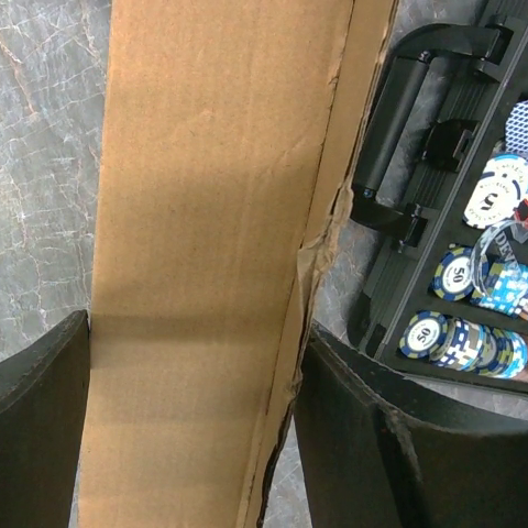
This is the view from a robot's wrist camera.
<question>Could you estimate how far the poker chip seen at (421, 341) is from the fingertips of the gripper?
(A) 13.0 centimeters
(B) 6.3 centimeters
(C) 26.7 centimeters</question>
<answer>(C) 26.7 centimeters</answer>
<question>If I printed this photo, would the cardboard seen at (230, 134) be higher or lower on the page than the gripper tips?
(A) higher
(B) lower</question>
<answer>(A) higher</answer>
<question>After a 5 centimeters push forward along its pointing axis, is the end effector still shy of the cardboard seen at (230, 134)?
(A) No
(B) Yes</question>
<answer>(A) No</answer>
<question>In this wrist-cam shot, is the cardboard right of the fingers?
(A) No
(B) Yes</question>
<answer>(B) Yes</answer>
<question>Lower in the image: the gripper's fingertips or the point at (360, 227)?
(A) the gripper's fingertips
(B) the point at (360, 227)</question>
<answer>(A) the gripper's fingertips</answer>
